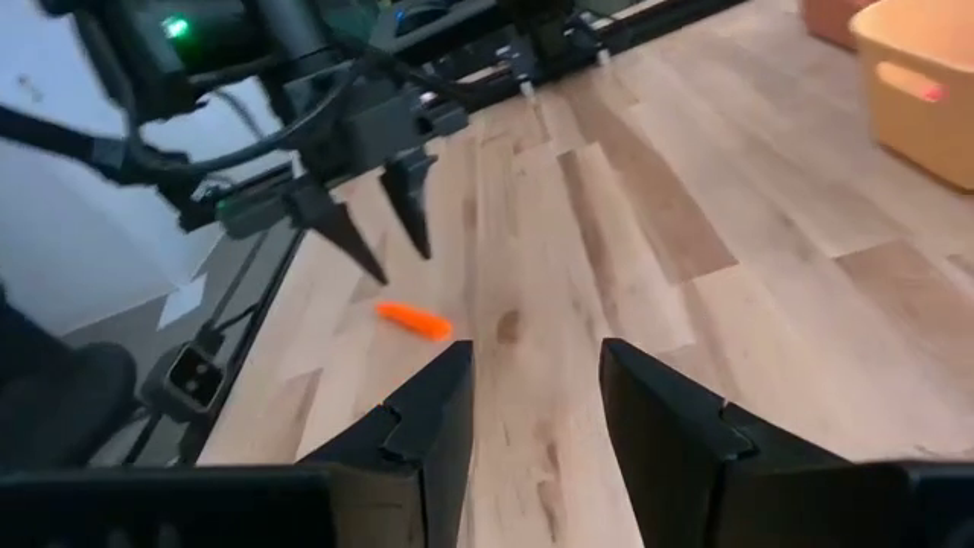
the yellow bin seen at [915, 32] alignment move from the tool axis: 26.6 cm right / 9.1 cm up
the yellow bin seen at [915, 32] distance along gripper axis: 26.2 cm
